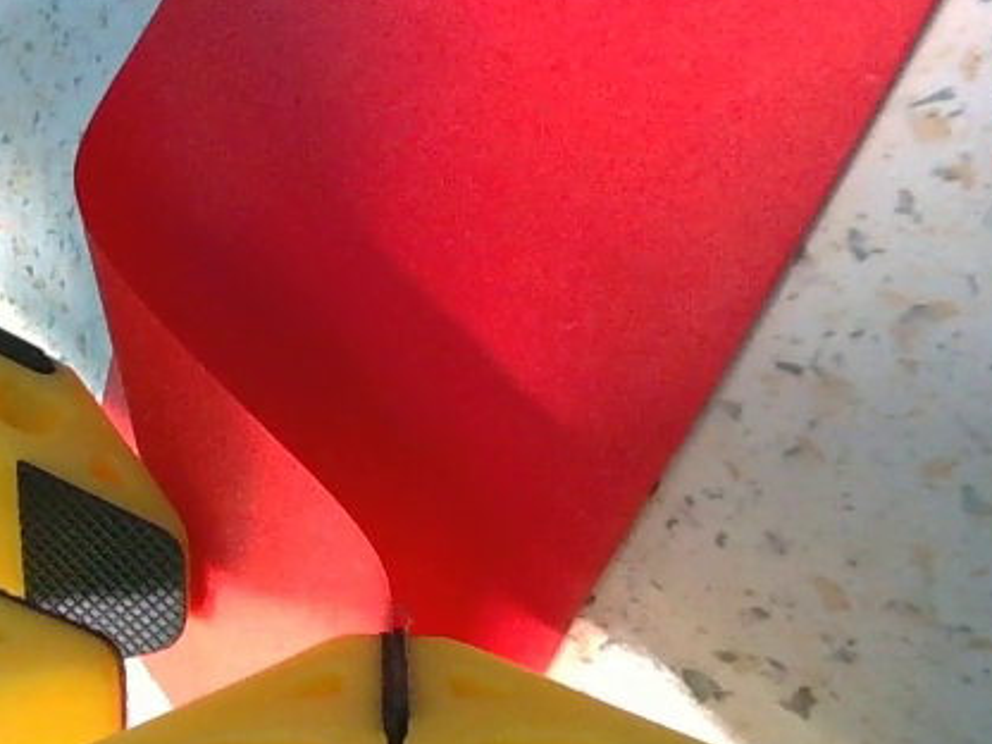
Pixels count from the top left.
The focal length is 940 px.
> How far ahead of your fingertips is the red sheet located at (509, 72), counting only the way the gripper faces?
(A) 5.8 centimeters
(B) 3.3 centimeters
(B) 3.3 centimeters
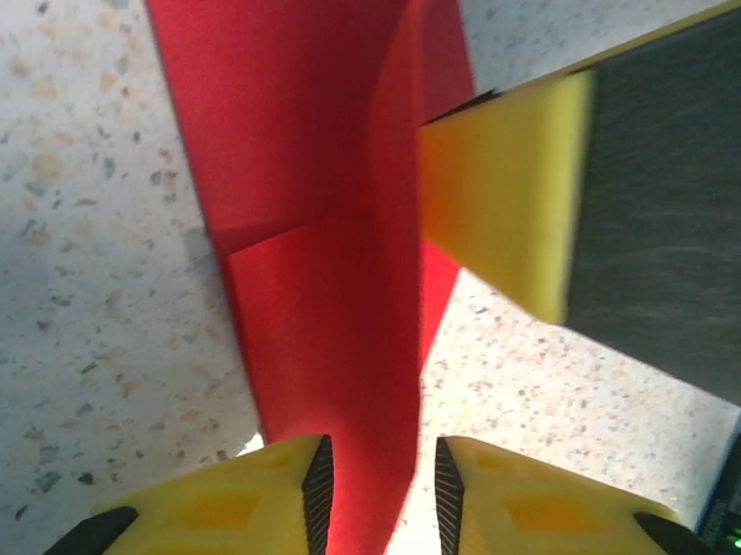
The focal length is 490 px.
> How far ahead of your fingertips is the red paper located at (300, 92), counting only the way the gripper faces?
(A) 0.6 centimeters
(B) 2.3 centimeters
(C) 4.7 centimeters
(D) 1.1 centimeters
(C) 4.7 centimeters
